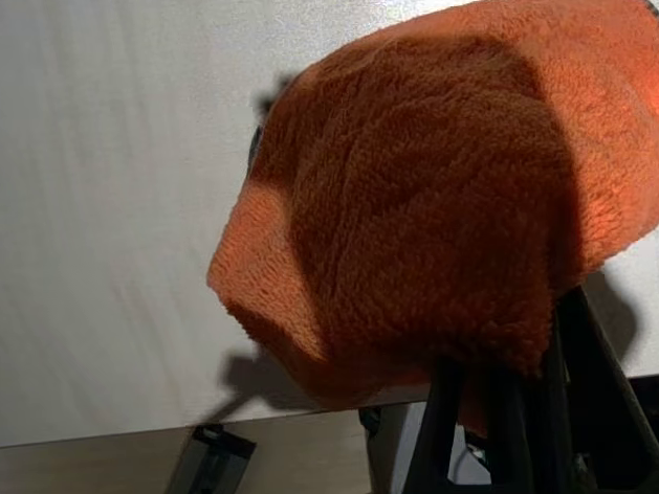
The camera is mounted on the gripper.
| farther from lens, point 193,225 or point 269,433 | Point 269,433. |
| depth at point 20,169 | 25.5 centimeters. |
| depth to point 45,147 | 25.2 centimeters. |
| point 620,287 distance from point 269,433 | 100.0 centimeters. |
| depth of point 620,287 | 23.8 centimeters. |
| point 658,326 distance from viewpoint | 23.9 centimeters. |
| point 118,137 distance from lens | 24.8 centimeters. |
